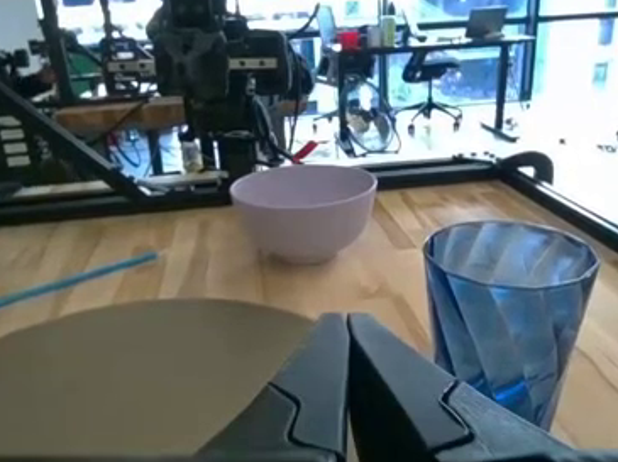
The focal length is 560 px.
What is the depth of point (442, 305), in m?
0.285
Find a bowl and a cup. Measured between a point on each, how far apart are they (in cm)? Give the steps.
Bowl: at (319, 224), depth ≈ 50.4 cm
Cup: at (512, 269), depth ≈ 31.4 cm
Difference in the image plane ≈ 11.0 cm
Depth difference = 50.4 - 31.4 = 19.0 cm
Total distance = √(difference in the image plane² + depth difference²) = √(11.0² + 19.0²) = 22.0 cm
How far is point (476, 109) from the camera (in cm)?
432.1
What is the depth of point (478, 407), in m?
0.069
